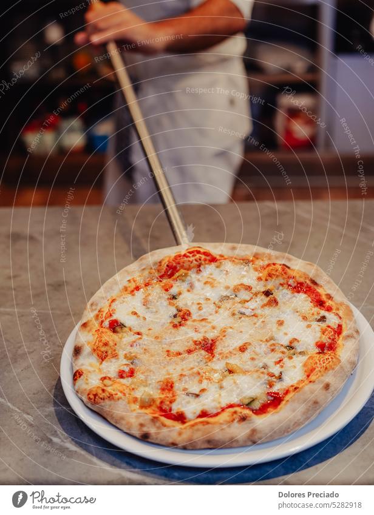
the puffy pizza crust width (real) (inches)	11
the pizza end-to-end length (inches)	12
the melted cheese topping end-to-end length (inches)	12
